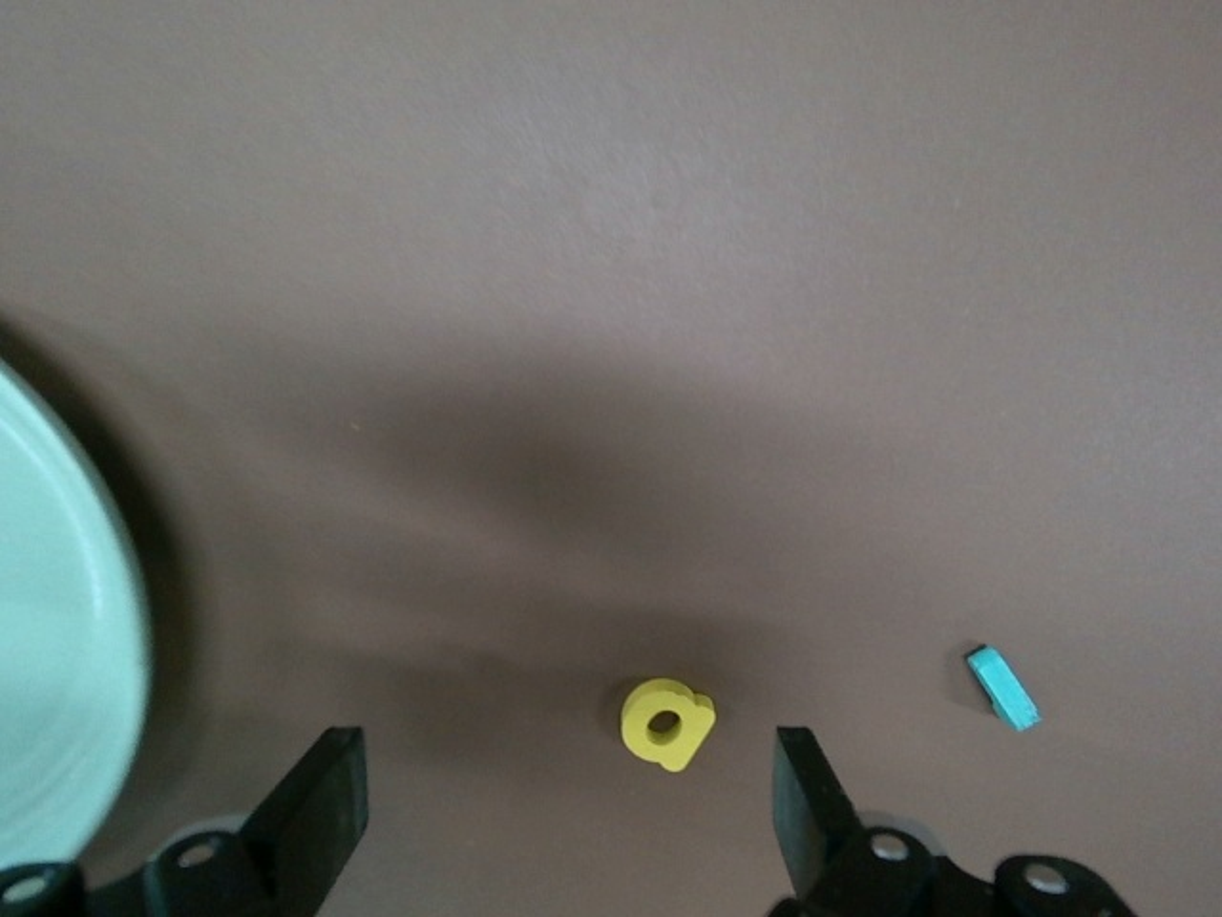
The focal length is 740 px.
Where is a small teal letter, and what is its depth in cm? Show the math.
Position in the image: (1003, 688)
Opposite edges: (976, 646), (1027, 729)
Apparent size = √((1027 − 976)² + (729 − 646)²) = 97 px
Real size ≈ 2.8 cm
Depth = focal length × real size / apparent size = 740 × 2.8 / 97 = 21.4 cm
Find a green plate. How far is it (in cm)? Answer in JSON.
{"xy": [58, 648], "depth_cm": 20.5}
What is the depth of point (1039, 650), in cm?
23.1
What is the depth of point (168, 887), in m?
0.098
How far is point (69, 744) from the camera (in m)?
0.208
